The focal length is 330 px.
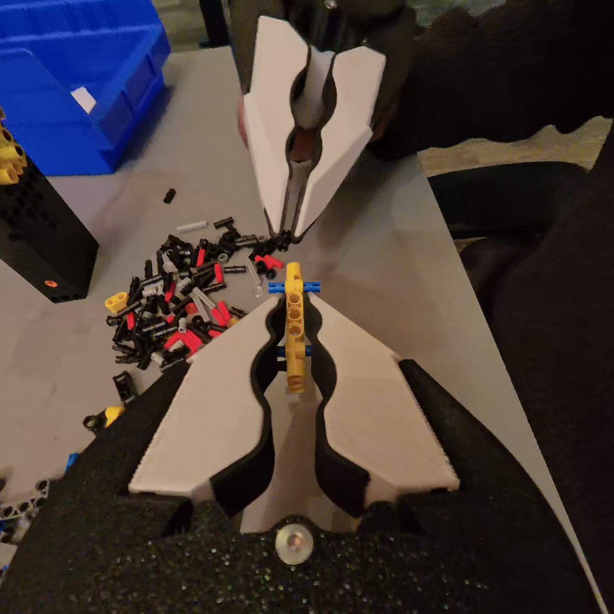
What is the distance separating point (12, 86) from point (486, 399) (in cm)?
38.8

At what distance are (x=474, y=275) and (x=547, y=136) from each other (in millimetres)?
1656

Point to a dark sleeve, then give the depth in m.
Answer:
(546, 83), 0.286 m

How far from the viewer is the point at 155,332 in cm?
21.0

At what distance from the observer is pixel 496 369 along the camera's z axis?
0.190 m

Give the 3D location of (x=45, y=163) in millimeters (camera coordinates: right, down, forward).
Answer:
(-245, -131, 317)

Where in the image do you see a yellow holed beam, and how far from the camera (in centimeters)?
(294, 329), 13.8 centimeters

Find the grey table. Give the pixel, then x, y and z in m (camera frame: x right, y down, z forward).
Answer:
(364,234), at (0.043, -0.053, 0.258)

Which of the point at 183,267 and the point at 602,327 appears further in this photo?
the point at 183,267

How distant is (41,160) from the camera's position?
0.314 meters

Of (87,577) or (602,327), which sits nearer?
(87,577)

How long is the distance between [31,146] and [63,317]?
179mm

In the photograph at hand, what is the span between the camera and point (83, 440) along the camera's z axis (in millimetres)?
179

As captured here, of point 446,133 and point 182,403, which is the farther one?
point 446,133

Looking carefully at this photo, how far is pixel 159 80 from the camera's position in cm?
41.2

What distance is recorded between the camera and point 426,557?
48 millimetres

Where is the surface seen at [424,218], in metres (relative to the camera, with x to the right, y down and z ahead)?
(0.089, -0.065, 0.263)

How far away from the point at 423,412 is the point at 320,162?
0.124m

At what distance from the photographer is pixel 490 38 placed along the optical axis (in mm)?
268

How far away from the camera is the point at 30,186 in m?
0.206
